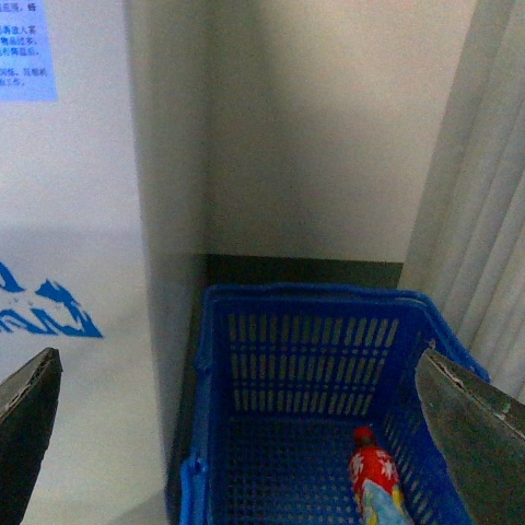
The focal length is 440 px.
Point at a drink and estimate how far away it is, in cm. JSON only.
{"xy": [376, 481], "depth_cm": 60.3}
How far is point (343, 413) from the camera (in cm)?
73.7
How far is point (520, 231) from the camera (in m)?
0.53
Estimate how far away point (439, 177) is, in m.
0.71
